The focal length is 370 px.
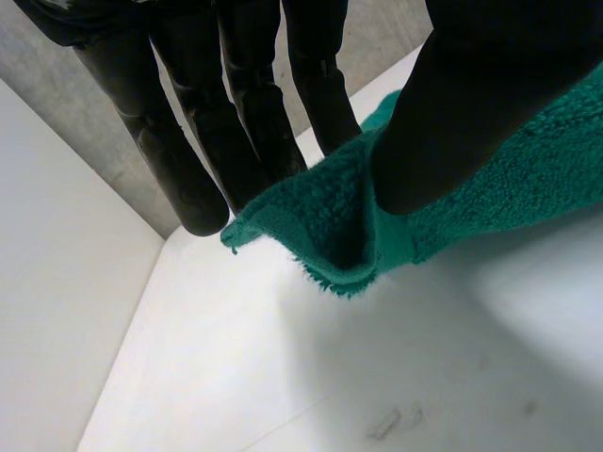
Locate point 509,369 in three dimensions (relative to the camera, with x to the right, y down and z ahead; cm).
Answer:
(7.7, 5.3, 13.7)

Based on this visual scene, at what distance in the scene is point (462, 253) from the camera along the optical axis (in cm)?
19.5

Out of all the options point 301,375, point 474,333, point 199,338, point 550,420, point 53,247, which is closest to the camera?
point 550,420

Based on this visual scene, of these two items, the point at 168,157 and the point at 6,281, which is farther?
the point at 6,281

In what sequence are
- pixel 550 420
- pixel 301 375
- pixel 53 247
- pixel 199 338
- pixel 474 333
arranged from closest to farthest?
1. pixel 550 420
2. pixel 474 333
3. pixel 301 375
4. pixel 199 338
5. pixel 53 247

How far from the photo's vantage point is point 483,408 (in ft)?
0.434

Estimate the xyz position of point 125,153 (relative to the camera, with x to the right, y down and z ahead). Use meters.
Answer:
(-0.308, -0.131, 0.641)

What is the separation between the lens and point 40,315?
0.371m

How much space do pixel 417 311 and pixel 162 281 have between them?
0.410 m

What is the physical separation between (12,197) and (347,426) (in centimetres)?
47.6

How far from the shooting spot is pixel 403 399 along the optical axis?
15.4 cm

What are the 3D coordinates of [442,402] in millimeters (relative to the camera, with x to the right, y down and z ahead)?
(55, 68, 143)

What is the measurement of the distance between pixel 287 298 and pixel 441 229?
129 mm

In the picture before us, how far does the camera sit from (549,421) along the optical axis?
11.8 cm

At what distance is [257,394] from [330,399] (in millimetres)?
54

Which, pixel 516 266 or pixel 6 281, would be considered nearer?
pixel 516 266

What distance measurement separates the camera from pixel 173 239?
65.0cm

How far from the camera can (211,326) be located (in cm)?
31.4

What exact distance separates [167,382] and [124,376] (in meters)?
0.096

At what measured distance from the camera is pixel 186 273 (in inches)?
18.32

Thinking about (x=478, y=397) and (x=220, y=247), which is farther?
(x=220, y=247)

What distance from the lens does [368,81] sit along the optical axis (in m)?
0.650

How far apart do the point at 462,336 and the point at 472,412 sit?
0.033 m
